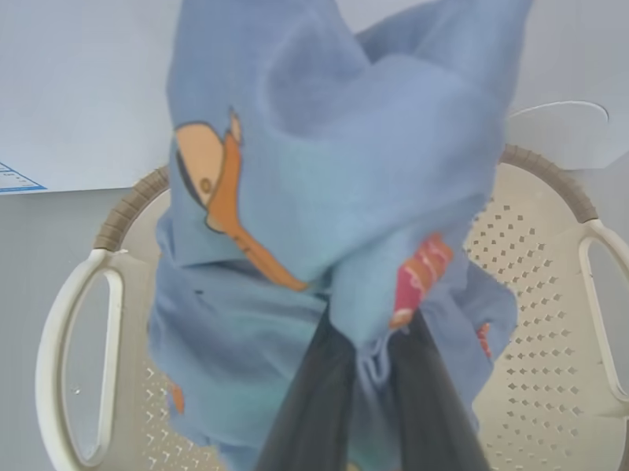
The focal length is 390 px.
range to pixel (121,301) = 8.7 inches.
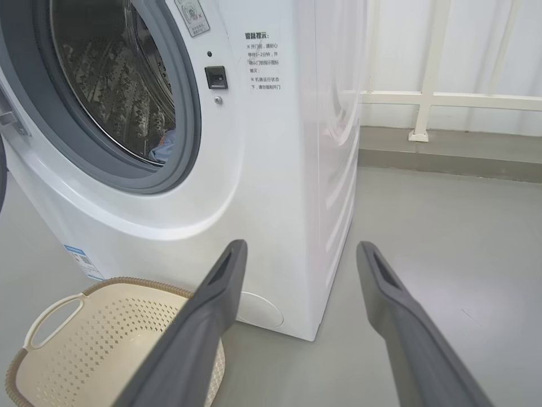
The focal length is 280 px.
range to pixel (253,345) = 20.3 inches.
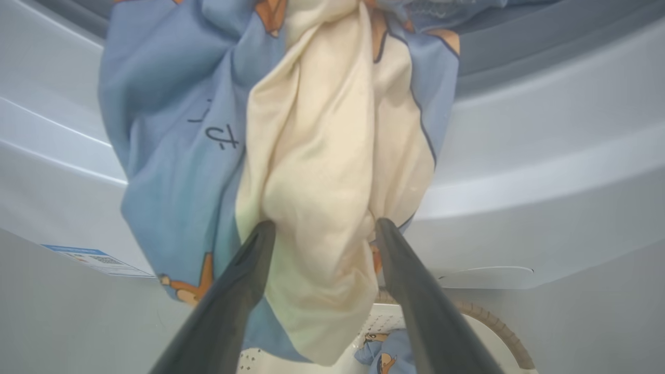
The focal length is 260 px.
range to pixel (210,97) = 3.3 inches.
